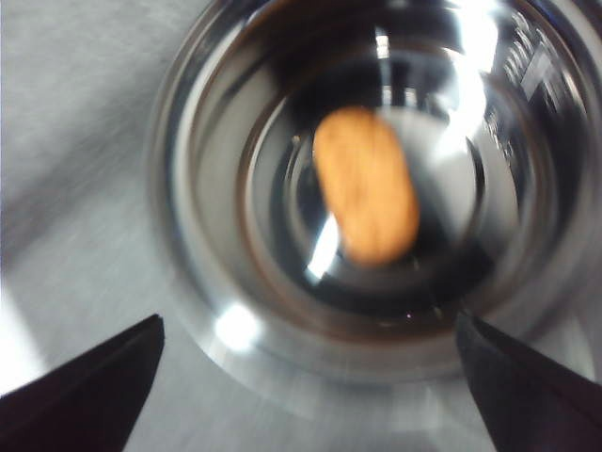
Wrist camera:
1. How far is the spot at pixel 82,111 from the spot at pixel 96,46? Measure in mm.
70 millimetres.
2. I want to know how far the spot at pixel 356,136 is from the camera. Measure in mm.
244 millimetres.
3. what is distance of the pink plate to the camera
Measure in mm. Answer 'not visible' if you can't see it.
not visible
